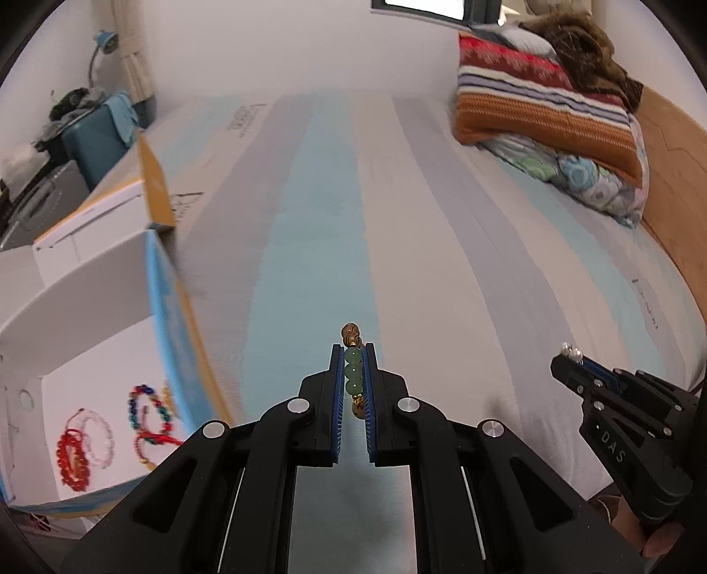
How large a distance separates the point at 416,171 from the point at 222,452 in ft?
2.064

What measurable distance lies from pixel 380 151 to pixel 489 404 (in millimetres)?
605

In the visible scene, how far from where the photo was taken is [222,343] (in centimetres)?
27.5

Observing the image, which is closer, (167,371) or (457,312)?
(167,371)

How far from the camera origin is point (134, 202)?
0.356 meters

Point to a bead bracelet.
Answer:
(353, 375)

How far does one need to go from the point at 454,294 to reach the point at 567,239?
0.388 metres

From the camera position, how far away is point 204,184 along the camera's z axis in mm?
501

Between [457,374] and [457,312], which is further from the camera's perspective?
[457,312]

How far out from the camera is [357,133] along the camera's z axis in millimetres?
681

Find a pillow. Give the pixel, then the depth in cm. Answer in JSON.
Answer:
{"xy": [548, 111], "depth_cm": 49.5}

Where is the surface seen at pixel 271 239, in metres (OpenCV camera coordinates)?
(-0.118, -0.077, 0.386)

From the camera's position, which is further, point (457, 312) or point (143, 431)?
point (457, 312)

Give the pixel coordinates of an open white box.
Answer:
[83, 349]

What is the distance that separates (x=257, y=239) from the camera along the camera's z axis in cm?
38.5

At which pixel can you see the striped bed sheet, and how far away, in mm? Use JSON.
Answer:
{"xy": [398, 220], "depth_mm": 432}

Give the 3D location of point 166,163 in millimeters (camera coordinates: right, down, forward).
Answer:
(-521, -361, 576)

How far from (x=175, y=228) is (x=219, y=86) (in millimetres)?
881

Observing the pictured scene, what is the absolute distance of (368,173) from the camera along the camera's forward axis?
538 millimetres

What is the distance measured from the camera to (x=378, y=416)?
7.3 centimetres

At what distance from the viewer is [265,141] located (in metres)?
0.638
